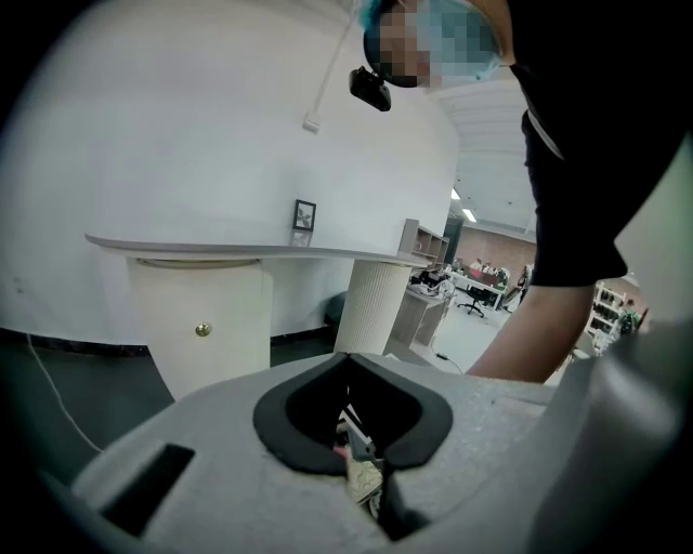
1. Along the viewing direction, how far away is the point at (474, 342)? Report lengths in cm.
186.7 centimeters
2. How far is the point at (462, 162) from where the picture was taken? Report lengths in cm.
229.9 centimeters
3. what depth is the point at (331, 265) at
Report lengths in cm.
107.9 centimeters
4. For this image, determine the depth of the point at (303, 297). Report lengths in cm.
101.5 centimeters
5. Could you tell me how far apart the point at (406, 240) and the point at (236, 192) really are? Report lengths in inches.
51.7 inches
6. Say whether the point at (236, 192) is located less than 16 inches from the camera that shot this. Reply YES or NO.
NO
